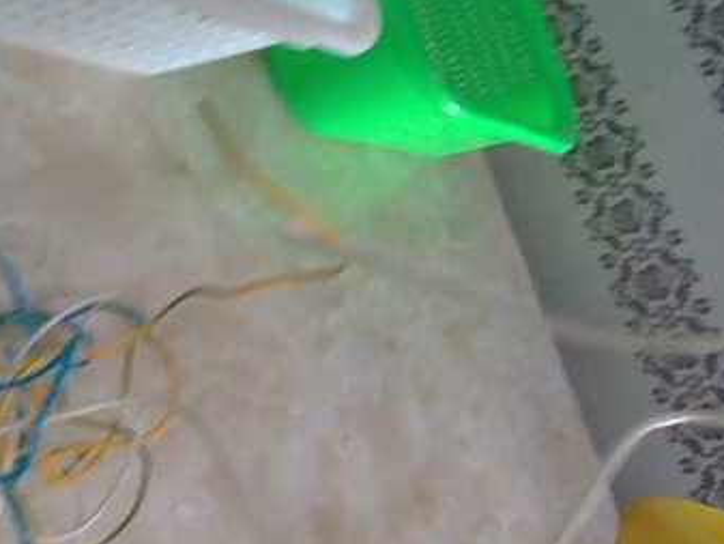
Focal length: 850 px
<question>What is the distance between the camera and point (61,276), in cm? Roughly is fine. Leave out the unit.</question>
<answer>30</answer>
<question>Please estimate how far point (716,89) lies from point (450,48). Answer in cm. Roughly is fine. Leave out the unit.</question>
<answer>23</answer>
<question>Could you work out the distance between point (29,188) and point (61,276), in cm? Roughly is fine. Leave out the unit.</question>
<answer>4</answer>
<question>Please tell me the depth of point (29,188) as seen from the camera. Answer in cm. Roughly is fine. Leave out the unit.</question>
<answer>31</answer>
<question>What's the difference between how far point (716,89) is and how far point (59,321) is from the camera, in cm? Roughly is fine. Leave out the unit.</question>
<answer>40</answer>
